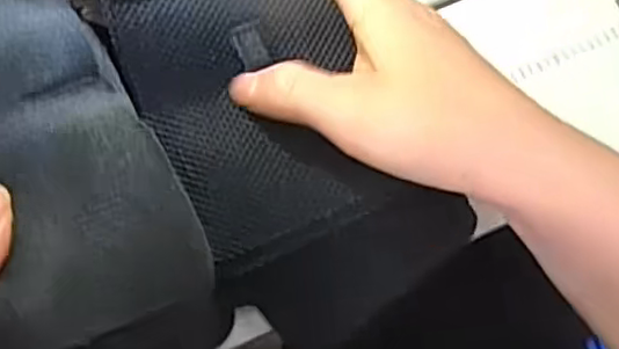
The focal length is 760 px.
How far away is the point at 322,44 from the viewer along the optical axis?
30.3 cm

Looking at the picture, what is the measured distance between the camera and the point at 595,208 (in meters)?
0.27

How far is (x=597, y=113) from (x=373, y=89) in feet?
0.54

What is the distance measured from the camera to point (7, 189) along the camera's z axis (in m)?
0.26

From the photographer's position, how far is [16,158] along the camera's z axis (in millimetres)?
264

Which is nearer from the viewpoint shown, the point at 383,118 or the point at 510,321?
the point at 383,118

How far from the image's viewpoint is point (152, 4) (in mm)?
282

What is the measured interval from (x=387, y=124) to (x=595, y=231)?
3.17 inches

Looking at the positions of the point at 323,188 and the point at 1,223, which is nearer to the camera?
the point at 1,223

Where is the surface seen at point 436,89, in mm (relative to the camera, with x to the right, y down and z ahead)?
(44, -30, 267)

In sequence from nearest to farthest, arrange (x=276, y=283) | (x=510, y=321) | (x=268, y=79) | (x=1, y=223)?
(x=1, y=223), (x=268, y=79), (x=276, y=283), (x=510, y=321)

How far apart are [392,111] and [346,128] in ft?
0.06

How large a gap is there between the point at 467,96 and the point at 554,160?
3.7 cm

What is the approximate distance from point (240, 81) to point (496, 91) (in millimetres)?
96

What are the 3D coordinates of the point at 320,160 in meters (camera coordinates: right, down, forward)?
(0.004, -0.006, 0.297)

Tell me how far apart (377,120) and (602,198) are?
0.08m

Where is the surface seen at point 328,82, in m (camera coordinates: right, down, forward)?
(0.007, -0.034, 0.276)

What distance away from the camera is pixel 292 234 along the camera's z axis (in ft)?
0.97

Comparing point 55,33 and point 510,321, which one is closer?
point 55,33

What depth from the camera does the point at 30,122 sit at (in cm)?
26.6

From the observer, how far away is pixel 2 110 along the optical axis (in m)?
0.26

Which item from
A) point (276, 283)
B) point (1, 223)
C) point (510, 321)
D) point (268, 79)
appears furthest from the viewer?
point (510, 321)

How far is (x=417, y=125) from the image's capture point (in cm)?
26.7
